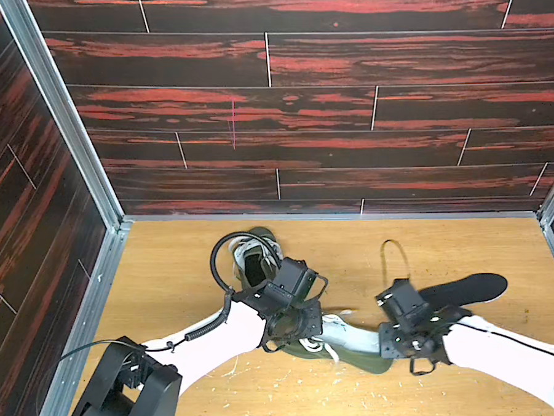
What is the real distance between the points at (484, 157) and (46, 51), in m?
0.988
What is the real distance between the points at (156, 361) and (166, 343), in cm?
3.0
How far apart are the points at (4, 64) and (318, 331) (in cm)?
75.5
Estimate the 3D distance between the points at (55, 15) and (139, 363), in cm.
71.9
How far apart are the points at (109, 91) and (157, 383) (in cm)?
75.4
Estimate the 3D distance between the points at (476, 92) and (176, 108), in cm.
65.1
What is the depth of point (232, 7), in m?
0.824
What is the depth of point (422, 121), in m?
1.024
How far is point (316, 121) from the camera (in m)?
1.009
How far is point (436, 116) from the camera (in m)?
1.017
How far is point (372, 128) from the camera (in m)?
1.029
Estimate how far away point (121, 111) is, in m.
1.004
